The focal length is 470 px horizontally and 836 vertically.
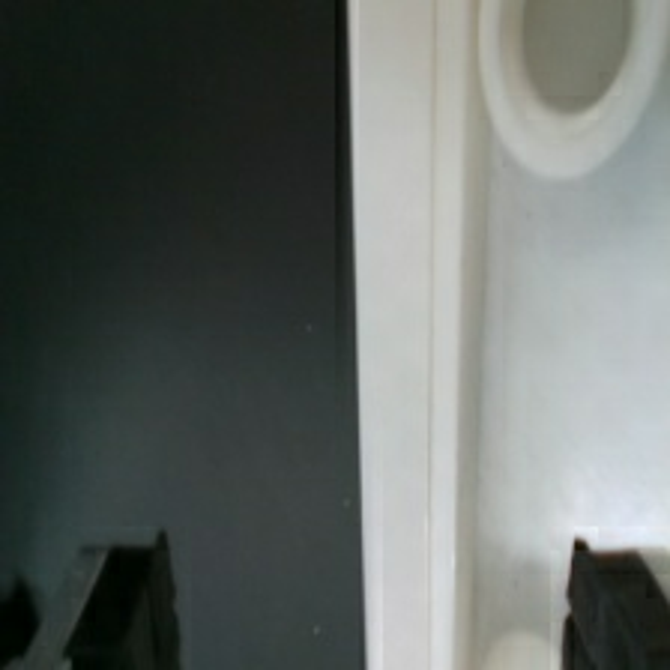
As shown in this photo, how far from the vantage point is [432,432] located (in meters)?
0.136

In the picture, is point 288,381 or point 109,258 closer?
point 288,381

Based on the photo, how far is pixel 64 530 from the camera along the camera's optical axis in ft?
1.020

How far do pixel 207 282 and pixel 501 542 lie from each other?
0.134m

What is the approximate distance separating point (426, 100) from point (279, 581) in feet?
0.496

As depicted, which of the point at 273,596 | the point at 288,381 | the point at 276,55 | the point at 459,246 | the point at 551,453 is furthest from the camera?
the point at 273,596

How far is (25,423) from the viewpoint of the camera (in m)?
0.312

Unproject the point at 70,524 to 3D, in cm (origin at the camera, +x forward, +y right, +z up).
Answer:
(30.6, -17.4, -7.1)

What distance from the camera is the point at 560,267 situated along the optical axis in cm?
13.4

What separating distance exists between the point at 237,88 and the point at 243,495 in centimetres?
10.5

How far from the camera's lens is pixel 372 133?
127 millimetres

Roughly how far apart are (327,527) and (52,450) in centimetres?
20.3

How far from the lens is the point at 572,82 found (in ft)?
0.401

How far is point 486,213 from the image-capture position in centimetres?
13.5

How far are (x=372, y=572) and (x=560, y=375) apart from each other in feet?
0.223

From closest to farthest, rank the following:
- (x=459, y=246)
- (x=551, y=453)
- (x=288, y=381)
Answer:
(x=459, y=246)
(x=551, y=453)
(x=288, y=381)

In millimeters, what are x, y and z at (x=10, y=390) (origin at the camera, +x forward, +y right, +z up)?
(315, -219, -23)

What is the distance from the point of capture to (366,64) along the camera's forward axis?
4.88 inches

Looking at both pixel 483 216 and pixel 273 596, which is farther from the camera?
pixel 273 596

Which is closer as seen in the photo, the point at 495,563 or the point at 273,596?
the point at 495,563

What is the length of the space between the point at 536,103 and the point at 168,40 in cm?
14.4

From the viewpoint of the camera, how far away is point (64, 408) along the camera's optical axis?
286 mm

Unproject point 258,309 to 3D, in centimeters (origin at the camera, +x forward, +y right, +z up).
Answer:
(19.8, -3.4, 0.5)
